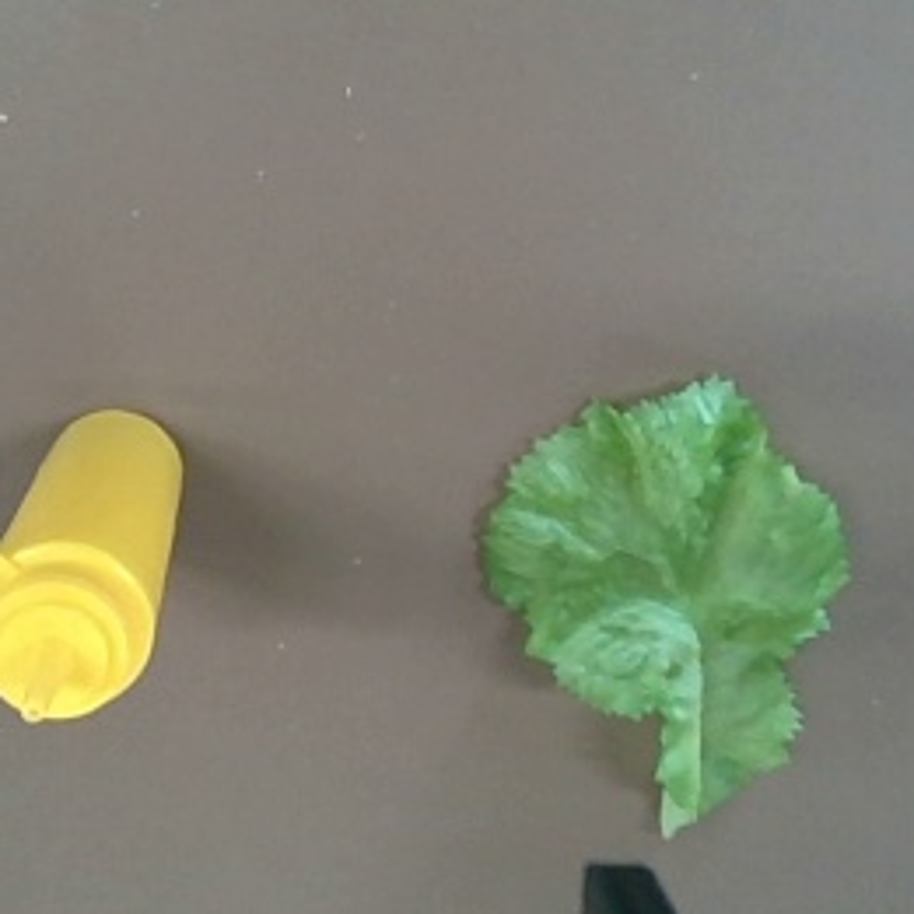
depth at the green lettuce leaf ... 47.4 centimeters.
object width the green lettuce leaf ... 11.0 centimeters.
